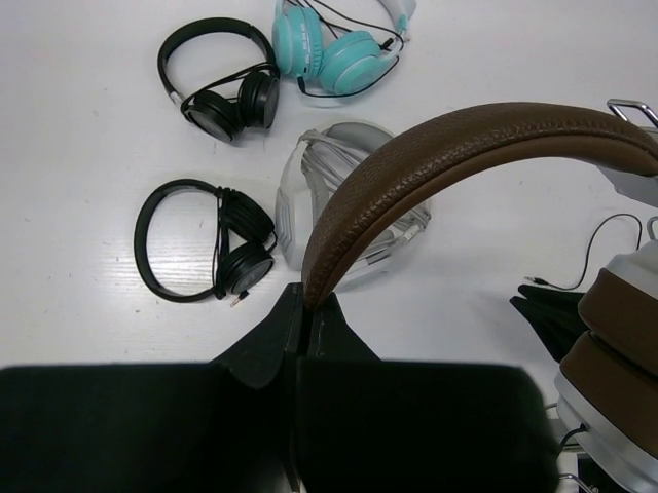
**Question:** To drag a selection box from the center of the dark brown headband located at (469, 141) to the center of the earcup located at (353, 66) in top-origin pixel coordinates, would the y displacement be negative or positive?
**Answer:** Negative

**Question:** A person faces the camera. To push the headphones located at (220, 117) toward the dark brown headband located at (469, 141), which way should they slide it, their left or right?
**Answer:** Left

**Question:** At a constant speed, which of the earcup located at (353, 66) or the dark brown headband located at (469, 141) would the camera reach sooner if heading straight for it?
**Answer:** The dark brown headband

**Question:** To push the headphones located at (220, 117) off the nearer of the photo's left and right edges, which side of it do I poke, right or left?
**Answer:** Right

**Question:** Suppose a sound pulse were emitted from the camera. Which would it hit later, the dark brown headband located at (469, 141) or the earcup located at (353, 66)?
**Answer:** The earcup

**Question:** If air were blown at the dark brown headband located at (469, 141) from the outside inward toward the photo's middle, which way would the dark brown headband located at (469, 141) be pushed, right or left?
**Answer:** Left

